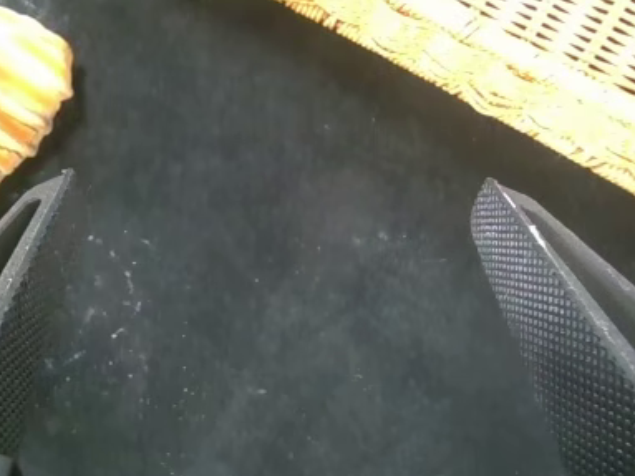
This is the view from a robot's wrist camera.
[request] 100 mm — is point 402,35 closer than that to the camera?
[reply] No
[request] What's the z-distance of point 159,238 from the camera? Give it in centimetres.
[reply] Approximately 27.4 cm.
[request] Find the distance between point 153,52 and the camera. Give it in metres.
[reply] Close to 0.276 m.
